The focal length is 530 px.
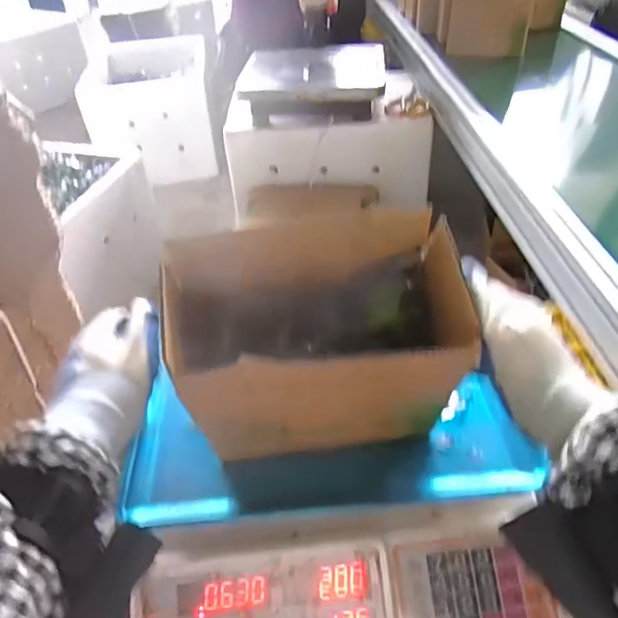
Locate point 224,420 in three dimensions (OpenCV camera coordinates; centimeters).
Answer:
(-5.6, 7.4, 35.3)

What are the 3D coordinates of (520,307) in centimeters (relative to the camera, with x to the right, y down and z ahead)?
(13.6, -0.1, 34.2)

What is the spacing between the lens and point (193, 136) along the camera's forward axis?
172.0 cm

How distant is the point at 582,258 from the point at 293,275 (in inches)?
17.50

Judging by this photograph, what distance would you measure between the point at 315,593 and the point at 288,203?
3.438 ft

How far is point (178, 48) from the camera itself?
198.1cm

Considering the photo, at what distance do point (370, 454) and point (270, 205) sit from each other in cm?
95.4

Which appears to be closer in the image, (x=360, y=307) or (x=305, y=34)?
(x=360, y=307)

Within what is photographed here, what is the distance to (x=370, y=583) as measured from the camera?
40.1cm

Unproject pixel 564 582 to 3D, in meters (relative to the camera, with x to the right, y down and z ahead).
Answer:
(0.129, 0.137, 0.267)

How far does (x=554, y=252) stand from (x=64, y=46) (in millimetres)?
2326

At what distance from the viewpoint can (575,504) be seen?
10.57 inches

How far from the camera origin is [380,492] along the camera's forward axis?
0.44 m

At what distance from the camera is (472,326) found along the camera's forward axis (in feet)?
1.03

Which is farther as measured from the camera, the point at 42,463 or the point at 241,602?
the point at 241,602

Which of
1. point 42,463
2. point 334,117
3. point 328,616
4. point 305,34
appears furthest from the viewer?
point 305,34

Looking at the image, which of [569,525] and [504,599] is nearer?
[569,525]

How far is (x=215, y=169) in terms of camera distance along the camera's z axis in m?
1.79

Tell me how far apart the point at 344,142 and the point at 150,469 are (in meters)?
1.03

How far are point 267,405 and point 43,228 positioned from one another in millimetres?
406

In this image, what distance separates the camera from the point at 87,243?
41.12 inches

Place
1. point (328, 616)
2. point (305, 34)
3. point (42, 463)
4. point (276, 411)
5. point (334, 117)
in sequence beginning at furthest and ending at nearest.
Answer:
1. point (305, 34)
2. point (334, 117)
3. point (328, 616)
4. point (276, 411)
5. point (42, 463)

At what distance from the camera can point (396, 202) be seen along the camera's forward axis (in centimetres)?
136.1
